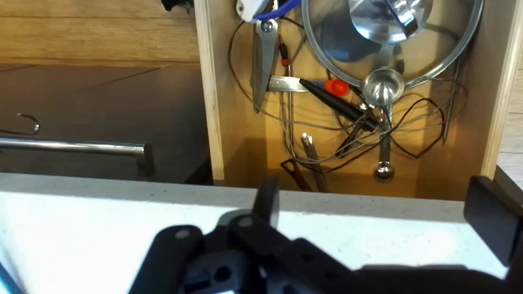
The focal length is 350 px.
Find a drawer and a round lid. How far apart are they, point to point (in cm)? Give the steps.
Drawer: pixel (245, 144), depth ≈ 40.9 cm
Round lid: pixel (395, 23), depth ≈ 32.7 cm
Gap across the image ≈ 19.1 cm
Depth gap = 40.9 − 32.7 = 8.2 cm
Distance = √(gap across the image² + depth gap²) = √(19.1² + 8.2²) = 20.8 cm
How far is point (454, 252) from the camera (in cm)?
27.5
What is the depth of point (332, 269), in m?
0.087
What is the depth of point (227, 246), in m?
0.111
